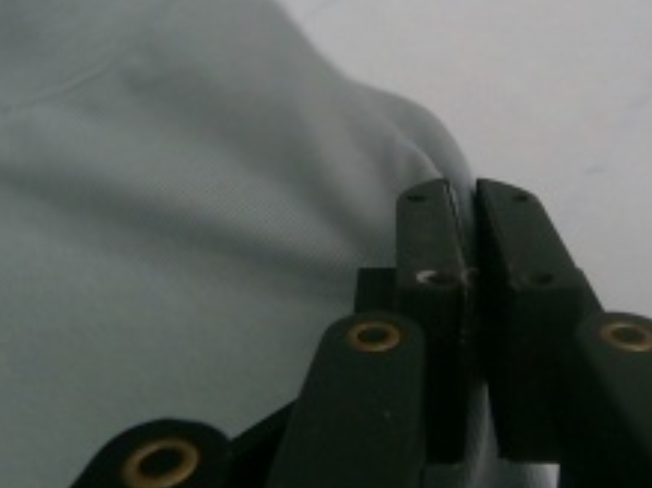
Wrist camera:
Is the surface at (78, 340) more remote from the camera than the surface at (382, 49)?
No
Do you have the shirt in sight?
Yes
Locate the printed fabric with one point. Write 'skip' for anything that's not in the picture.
skip
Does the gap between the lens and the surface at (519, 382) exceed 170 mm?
No
